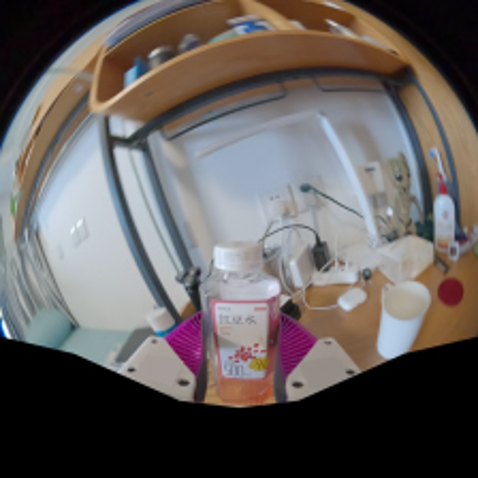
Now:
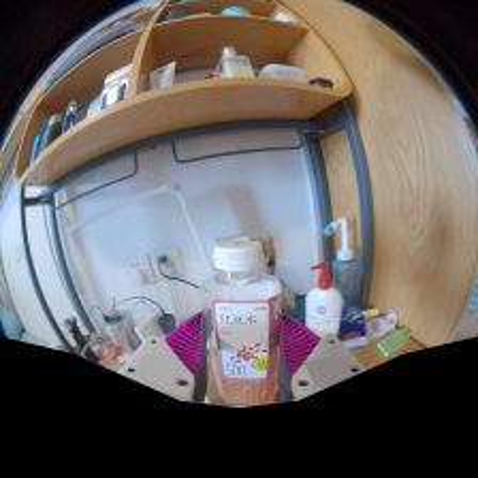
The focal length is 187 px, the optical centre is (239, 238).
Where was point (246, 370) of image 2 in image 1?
moved
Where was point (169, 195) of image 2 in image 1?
[302, 126]
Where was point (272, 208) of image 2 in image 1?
[384, 142]
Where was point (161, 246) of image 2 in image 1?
[301, 175]
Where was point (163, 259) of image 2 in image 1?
[305, 188]
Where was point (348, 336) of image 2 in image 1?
[458, 242]
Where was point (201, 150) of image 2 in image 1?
[319, 92]
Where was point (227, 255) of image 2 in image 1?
moved
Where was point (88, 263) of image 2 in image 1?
[206, 207]
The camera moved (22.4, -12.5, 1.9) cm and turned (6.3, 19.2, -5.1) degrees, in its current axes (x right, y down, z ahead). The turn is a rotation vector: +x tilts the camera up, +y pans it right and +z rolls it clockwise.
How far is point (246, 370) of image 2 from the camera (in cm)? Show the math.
Match in image 1: it moved, so can't triangulate
Depth ~ 10.9 cm
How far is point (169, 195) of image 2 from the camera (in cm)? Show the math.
Match in image 1: (302, 126)
Lens distortion: too large to triangulate
Depth ~ 45.7 cm
